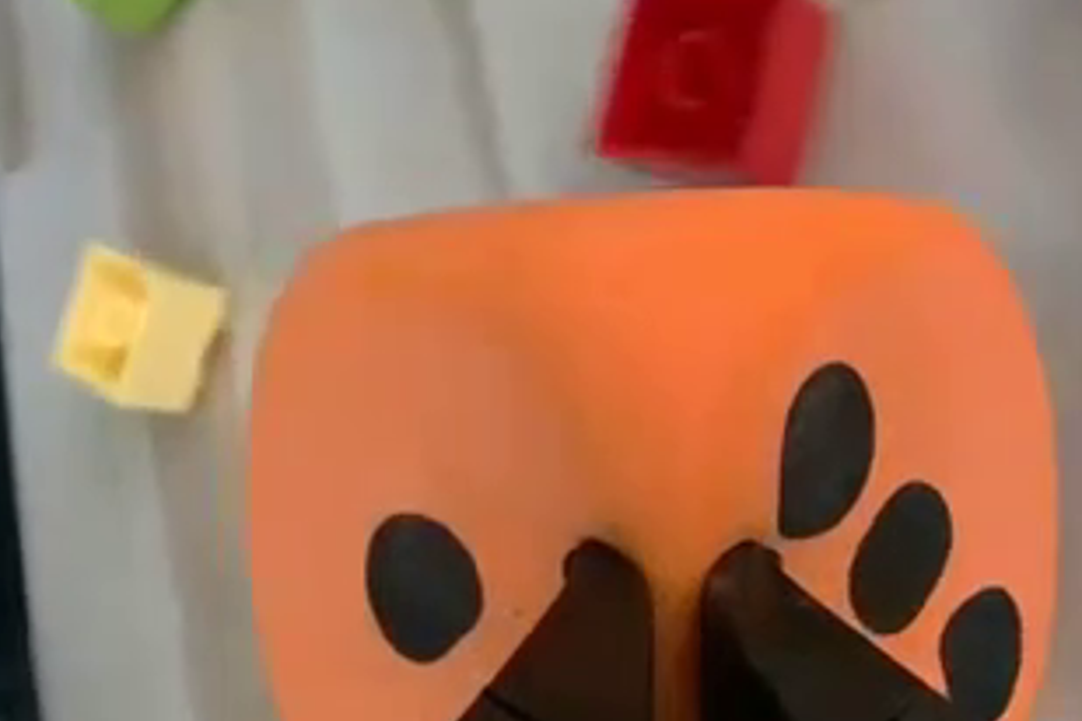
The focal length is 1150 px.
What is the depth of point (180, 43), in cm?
30.6
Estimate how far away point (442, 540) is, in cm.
12.0
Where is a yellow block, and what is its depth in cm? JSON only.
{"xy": [141, 323], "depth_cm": 26.7}
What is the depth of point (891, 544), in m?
0.118
